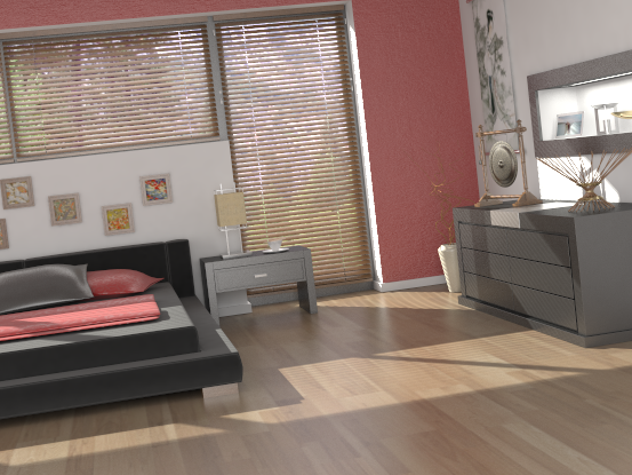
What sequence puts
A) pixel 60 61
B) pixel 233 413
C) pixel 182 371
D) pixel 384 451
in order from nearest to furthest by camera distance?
pixel 384 451 → pixel 233 413 → pixel 182 371 → pixel 60 61

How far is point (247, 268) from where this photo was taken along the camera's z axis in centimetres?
659

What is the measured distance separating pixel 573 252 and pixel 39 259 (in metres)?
3.50

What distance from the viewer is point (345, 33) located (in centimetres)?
739

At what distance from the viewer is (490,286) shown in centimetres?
587

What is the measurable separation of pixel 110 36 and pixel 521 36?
2839 mm

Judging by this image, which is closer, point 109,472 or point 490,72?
point 109,472

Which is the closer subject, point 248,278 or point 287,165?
point 248,278

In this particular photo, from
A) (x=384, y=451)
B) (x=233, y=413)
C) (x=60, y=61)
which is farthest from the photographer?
(x=60, y=61)

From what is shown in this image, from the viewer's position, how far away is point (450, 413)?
3.85 metres

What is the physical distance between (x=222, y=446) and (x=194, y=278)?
3291 millimetres

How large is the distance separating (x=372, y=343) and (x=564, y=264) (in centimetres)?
113

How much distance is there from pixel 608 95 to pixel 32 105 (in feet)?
12.6

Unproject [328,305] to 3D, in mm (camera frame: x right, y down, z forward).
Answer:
(86, 462, 6992)

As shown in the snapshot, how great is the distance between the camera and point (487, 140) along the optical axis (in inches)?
279

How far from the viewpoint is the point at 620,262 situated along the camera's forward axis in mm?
4749

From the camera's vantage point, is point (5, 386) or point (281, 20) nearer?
point (5, 386)

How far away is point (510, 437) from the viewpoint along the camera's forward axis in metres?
3.46

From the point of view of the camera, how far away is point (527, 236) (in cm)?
525

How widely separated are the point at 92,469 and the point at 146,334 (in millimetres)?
1074

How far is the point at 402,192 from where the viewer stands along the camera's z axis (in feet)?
24.0

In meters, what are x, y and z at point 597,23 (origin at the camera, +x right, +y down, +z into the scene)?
(1.50, -1.14, 5.38)

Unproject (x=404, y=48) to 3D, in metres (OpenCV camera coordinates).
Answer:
(0.63, -1.36, 7.27)
